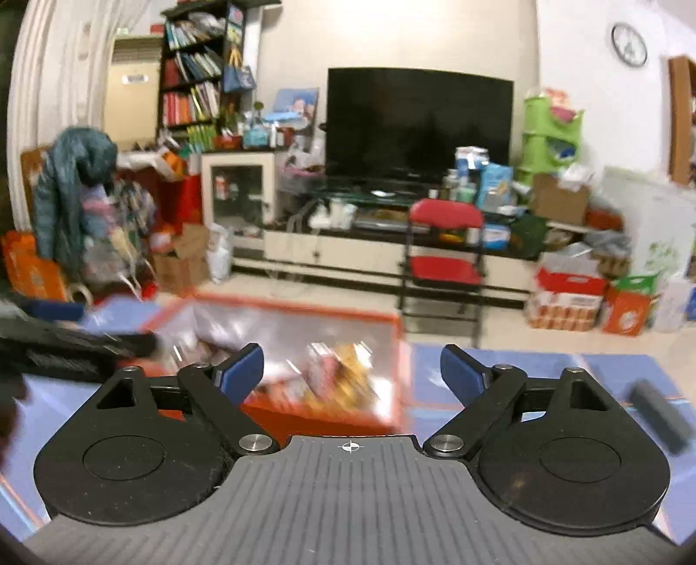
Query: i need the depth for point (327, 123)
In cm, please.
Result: Its depth is about 168 centimetres.
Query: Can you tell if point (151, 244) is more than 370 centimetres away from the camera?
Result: No
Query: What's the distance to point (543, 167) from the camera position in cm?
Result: Somewhere near 152 centimetres.
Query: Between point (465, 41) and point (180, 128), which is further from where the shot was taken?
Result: Point (180, 128) is deeper.
